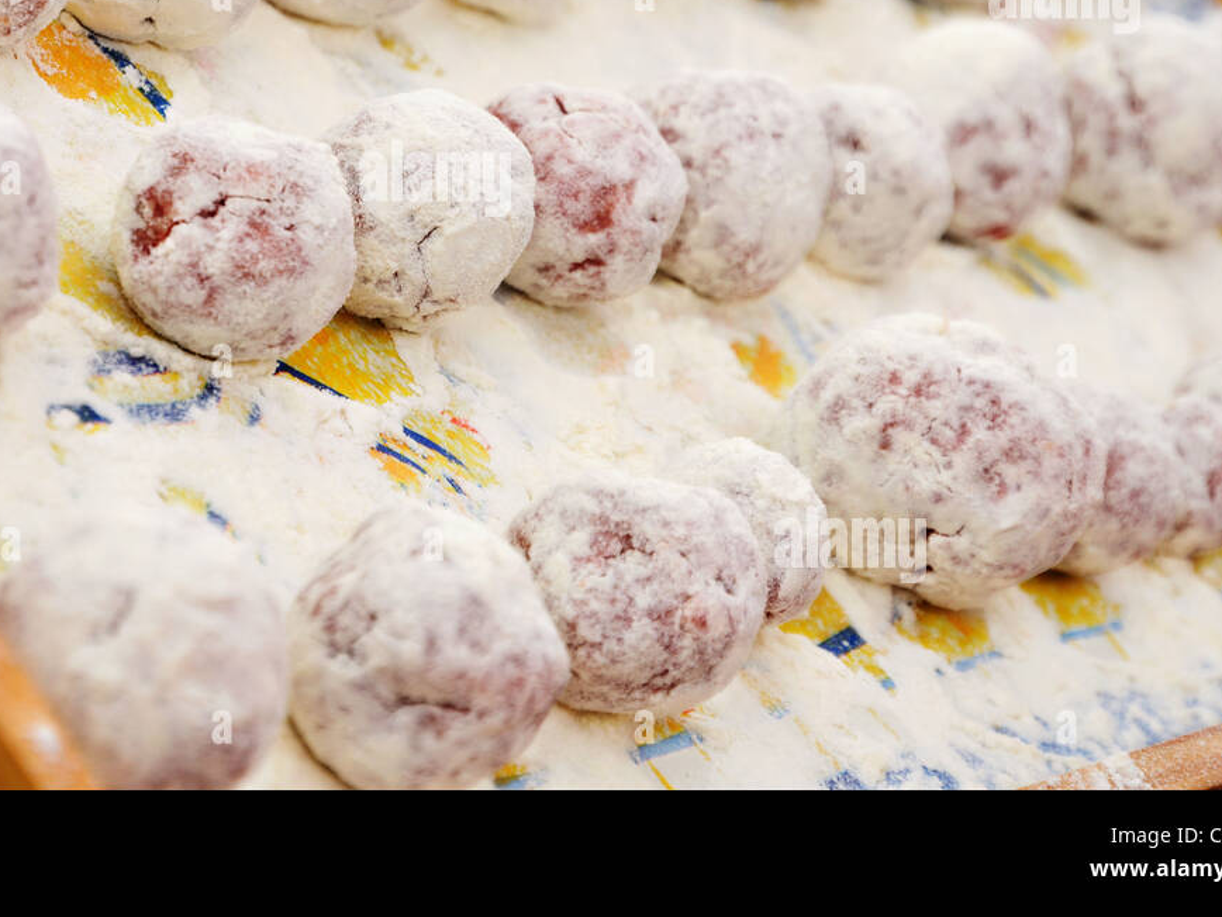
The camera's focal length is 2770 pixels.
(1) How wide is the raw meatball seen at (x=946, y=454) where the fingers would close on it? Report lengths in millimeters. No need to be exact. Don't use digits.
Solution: forty-two millimetres
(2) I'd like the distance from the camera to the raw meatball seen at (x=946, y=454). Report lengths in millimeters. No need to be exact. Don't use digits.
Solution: four hundred thirty-one millimetres
